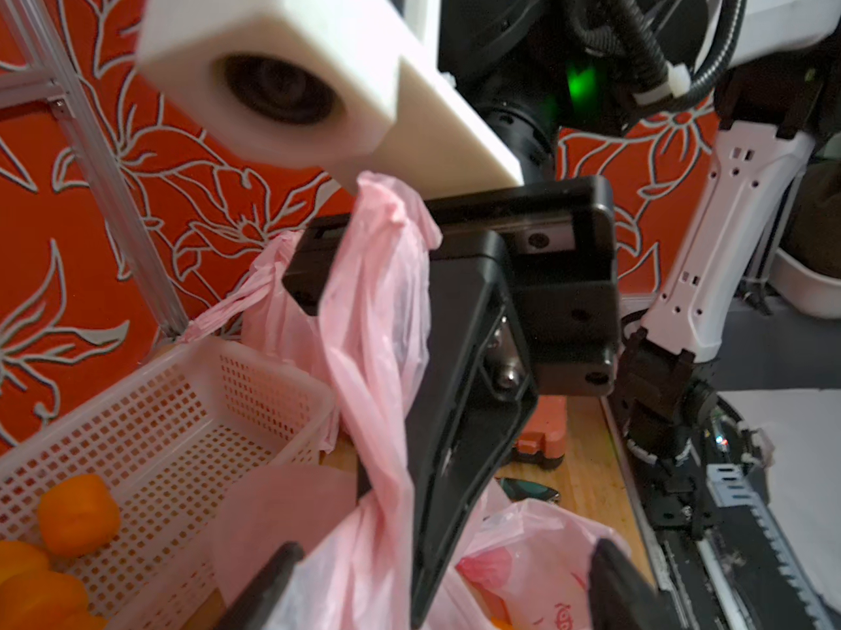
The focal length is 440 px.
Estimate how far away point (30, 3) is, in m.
0.576
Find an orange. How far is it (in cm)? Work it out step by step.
Location: (80, 515)
Endpoints: (60, 483), (94, 550)
Span in the image = √((94 − 60)² + (550 − 483)²) = 75 px
Real span ≈ 7.1 cm
Depth = focal length × real span ÷ span in the image = 440 × 7.1 ÷ 75 = 41.7 cm
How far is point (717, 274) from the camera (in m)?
0.389
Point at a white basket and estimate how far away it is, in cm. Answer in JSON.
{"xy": [214, 412], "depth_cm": 60.4}
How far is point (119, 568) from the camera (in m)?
0.445
